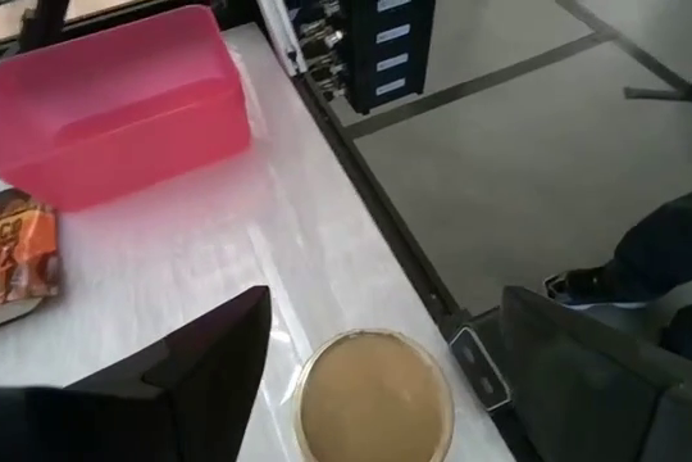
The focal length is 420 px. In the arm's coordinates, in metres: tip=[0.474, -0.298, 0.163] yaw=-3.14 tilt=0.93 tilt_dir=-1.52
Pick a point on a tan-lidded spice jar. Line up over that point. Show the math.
Tan-lidded spice jar: pixel (373, 398)
Going straight down, the gripper lands at: (388, 368)
Offset right in the picture ≈ -0.006 m
Offset up in the picture ≈ -0.010 m
Picture right, in the arm's axes = (cos(yaw), sin(yaw)) = (cos(-3.14), sin(-3.14)) = (-1.000, -0.002)
Picture up, in the arm's axes = (-sin(yaw), cos(yaw)) = (0.002, -1.000)
Move = offset right · picture right + offset up · picture up = -0.006 · (-1.000, -0.002) + (-0.010) · (0.002, -1.000) = (0.006, 0.010) m
New position = tip + move = (0.474, -0.298) + (0.006, 0.010) = (0.480, -0.288) m
Distance to move = √(0.006² + 0.010²) = 0.012 m
Lined up already (within 0.02 m)? 0.012 < 0.02, so yes
